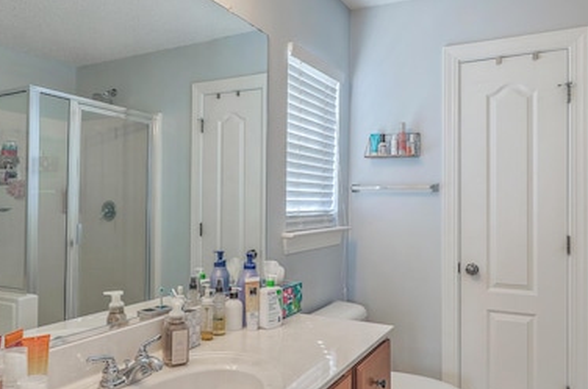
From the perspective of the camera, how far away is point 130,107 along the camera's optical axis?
56.6 inches

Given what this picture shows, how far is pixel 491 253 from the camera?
2.36m

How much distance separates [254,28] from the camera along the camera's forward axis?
1.85 meters

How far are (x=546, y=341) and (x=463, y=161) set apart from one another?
3.20 ft

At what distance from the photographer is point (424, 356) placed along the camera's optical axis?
2.49m

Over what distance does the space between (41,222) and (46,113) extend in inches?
10.9

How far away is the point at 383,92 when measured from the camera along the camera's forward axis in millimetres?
2631

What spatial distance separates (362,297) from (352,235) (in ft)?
1.19

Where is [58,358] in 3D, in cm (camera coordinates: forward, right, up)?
(114, -58, -41)

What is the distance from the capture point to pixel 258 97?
187 centimetres

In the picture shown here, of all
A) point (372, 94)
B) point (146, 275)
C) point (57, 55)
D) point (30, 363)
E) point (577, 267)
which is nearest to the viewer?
point (30, 363)

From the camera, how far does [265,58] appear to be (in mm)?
1899

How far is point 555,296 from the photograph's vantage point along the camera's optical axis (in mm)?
2213

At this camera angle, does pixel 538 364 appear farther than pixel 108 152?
Yes

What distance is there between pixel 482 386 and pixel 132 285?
6.17ft

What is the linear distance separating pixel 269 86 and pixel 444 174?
1.10 m

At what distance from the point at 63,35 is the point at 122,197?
48 cm

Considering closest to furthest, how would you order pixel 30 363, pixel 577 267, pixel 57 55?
1. pixel 30 363
2. pixel 57 55
3. pixel 577 267

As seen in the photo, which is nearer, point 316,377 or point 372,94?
point 316,377

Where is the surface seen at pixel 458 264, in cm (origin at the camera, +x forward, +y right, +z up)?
(242, 87, -37)

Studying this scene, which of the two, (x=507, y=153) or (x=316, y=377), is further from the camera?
(x=507, y=153)

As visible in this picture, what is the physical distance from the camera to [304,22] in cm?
221

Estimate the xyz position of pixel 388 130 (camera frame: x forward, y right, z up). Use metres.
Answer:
(2.61, 0.54, 0.36)
